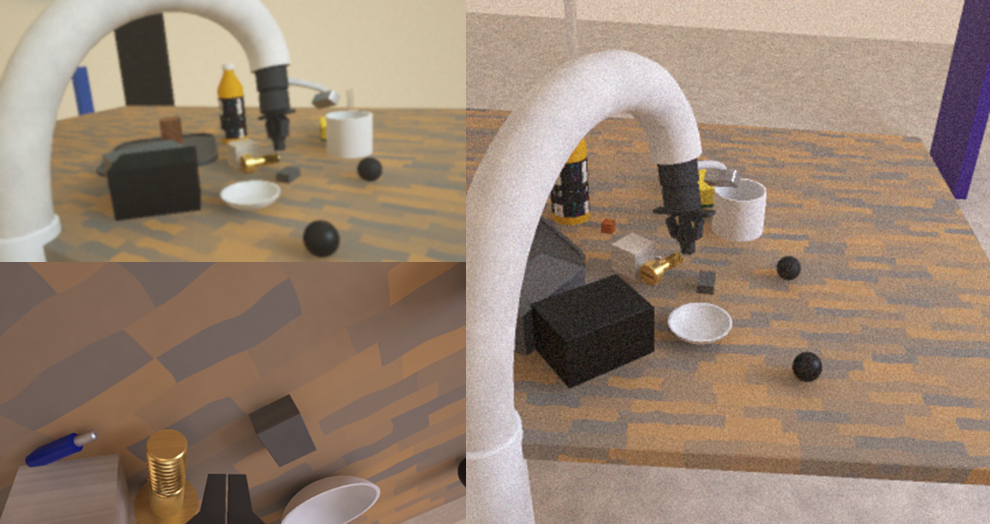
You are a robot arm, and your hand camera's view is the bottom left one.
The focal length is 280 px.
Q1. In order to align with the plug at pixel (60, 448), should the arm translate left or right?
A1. Left

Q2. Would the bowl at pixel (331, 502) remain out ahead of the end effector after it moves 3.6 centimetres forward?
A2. Yes

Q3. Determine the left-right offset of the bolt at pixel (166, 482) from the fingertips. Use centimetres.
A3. Left by 3.1 centimetres

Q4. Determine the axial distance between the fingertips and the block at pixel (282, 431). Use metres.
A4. Approximately 0.032 metres

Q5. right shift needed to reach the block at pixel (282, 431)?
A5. Yes

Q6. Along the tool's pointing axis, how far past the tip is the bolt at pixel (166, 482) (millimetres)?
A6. Approximately 7 millimetres

